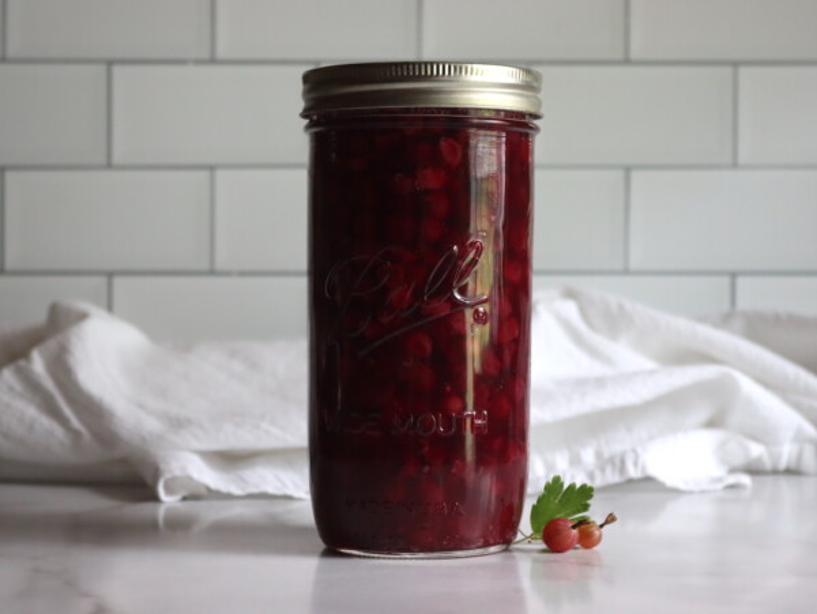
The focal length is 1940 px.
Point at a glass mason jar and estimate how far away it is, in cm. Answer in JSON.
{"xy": [421, 302], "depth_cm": 69.9}
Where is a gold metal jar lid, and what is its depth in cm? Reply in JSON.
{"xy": [421, 86], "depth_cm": 69.7}
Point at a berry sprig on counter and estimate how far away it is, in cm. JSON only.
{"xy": [565, 518], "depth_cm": 74.5}
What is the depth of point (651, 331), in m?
1.029
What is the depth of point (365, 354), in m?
0.705
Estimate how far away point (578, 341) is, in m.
1.027
